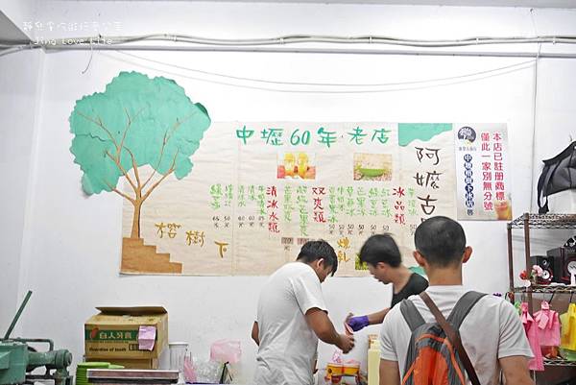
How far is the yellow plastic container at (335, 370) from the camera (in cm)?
380.8
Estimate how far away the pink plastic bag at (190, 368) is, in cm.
377.5
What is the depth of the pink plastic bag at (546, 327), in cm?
371.1
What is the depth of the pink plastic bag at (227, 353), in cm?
397.9
